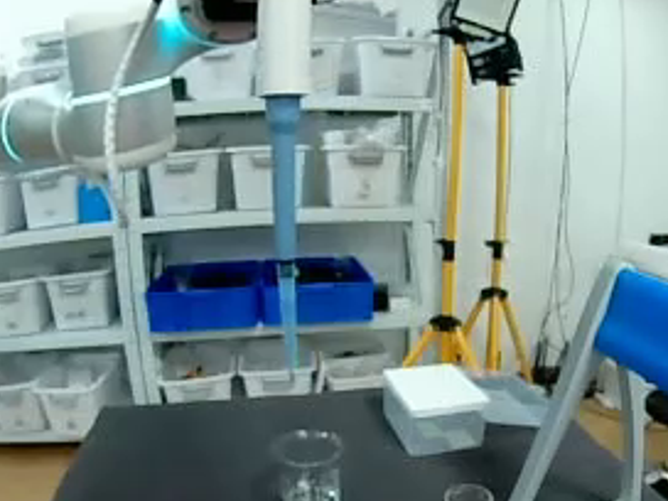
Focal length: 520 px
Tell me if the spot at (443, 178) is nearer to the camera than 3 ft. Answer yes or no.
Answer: No
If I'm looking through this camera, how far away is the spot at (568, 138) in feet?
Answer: It's about 8.3 ft away.
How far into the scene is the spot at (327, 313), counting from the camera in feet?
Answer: I'd estimate 6.2 ft.
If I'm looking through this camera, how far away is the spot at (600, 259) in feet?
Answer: I'd estimate 8.6 ft.
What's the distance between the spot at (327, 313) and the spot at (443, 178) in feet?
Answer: They're about 2.2 ft apart.
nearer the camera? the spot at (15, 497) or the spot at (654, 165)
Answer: It looks like the spot at (15, 497) is nearer.
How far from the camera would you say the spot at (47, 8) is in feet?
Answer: Somewhere near 6.9 ft.
